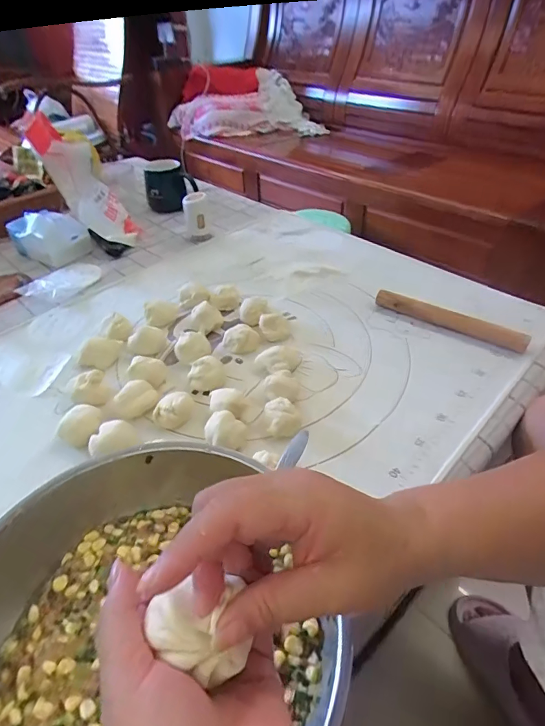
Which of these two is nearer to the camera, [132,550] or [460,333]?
[132,550]

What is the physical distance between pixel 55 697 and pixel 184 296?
0.509 meters

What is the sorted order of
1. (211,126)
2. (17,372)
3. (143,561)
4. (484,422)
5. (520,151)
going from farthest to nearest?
(211,126) → (520,151) → (17,372) → (484,422) → (143,561)

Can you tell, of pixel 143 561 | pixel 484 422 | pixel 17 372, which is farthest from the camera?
pixel 17 372

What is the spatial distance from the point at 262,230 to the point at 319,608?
2.636 ft

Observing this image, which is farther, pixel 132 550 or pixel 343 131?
pixel 343 131

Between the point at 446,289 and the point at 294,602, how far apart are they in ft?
2.236

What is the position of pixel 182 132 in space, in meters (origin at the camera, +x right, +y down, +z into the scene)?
(-0.436, -1.120, 2.117)

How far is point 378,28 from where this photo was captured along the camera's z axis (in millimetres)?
1704

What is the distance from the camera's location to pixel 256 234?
0.888 m

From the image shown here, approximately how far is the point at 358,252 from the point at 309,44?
1.999 m

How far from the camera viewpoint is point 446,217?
133.2cm

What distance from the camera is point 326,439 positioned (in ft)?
1.557

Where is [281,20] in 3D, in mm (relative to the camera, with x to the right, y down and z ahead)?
(46, -1789, 2271)

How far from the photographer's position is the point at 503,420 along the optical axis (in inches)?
19.40

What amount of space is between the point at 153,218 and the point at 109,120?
1.764 m

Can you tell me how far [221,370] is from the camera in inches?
21.63

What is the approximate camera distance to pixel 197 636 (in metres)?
0.192

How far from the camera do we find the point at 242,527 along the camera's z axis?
0.599ft

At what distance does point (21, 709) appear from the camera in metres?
0.281

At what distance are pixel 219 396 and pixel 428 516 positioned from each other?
0.306 metres

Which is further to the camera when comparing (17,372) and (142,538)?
(17,372)

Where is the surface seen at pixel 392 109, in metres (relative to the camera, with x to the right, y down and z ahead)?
(0.514, -1.084, 1.862)
